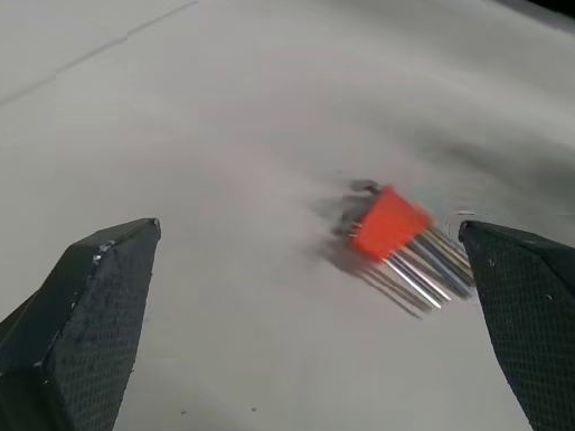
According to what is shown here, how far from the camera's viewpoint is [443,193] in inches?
9.64

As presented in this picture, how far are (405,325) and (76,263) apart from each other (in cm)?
14.2

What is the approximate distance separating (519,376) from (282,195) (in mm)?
143

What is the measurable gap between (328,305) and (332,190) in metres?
0.066

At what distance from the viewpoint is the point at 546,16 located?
54.9 cm

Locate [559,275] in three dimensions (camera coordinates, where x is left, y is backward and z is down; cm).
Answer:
(-4.3, -7.1, 0.9)

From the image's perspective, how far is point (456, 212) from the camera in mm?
237

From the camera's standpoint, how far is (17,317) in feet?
0.203

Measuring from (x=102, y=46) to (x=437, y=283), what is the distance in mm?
233

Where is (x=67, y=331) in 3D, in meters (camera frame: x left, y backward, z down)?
(0.030, -0.060, 0.016)

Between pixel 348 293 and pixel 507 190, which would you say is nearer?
pixel 348 293

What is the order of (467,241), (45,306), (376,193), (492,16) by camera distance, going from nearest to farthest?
1. (45,306)
2. (467,241)
3. (376,193)
4. (492,16)

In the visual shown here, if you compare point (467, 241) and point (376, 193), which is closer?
point (467, 241)

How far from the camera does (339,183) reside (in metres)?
0.228

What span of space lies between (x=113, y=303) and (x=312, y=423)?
9.7 cm

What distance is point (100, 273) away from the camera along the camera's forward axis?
0.069 m

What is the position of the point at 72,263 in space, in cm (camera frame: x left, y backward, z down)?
(3.4, -7.0, 0.8)

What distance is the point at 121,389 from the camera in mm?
77

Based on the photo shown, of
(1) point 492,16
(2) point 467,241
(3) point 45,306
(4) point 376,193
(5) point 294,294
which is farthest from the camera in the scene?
(1) point 492,16

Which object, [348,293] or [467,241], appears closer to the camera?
[467,241]

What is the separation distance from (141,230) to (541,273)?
0.242 feet

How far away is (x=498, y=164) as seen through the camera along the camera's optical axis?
282 millimetres

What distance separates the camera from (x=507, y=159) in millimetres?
288
